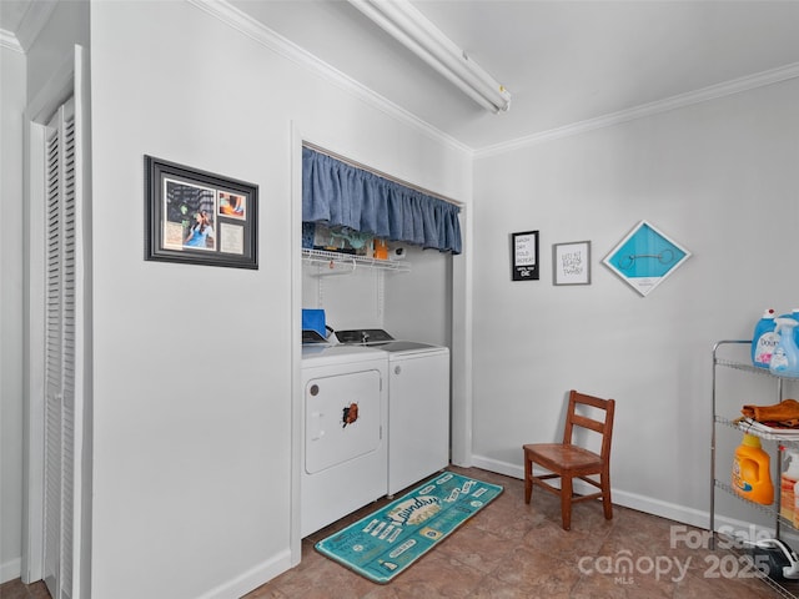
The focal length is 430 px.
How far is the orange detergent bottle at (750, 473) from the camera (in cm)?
210.2
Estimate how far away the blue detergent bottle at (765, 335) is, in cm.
209.6
